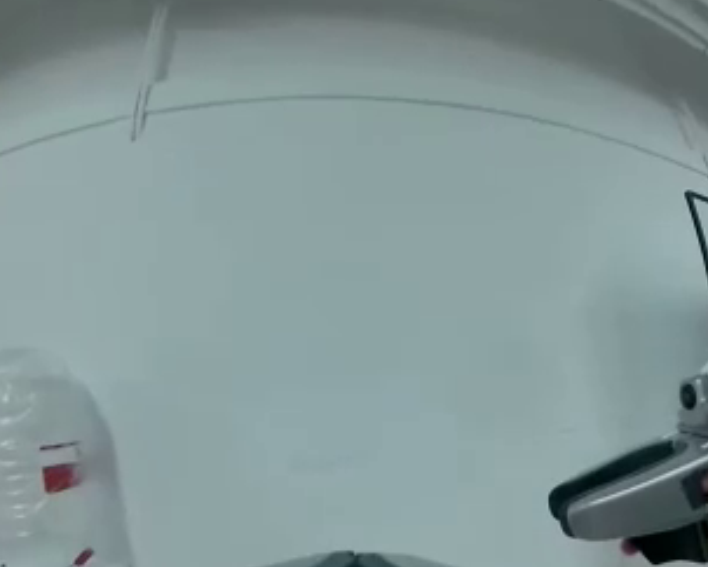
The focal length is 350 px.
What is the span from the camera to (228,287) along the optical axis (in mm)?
878

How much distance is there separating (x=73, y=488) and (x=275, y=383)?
528 mm

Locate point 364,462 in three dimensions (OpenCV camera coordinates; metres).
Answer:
(0.027, 0.429, 0.772)

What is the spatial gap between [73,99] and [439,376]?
151.5 cm

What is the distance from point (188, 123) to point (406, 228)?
0.734m

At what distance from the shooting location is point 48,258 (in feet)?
2.770

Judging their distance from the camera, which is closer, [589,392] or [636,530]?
[636,530]

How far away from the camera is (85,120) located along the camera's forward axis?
3.324 feet

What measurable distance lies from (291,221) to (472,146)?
63.4cm

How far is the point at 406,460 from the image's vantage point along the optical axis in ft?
2.579

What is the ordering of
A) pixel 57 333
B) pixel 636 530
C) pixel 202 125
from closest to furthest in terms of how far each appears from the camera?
pixel 636 530, pixel 57 333, pixel 202 125

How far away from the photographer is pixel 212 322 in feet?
2.767

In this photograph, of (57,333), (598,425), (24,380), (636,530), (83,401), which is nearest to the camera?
(636,530)

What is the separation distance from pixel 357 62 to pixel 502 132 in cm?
54.5

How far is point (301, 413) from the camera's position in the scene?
2.611 ft

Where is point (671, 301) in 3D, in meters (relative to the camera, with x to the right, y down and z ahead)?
(1.175, -0.004, 1.079)

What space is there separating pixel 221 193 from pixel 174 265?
0.239 m

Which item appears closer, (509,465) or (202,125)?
(509,465)

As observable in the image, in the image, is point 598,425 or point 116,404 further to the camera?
point 598,425

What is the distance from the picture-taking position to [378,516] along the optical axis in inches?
28.67

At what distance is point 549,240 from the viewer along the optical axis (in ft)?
3.474

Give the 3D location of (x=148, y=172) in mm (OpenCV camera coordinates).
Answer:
(-585, -348, 965)

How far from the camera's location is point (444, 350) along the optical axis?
894 mm
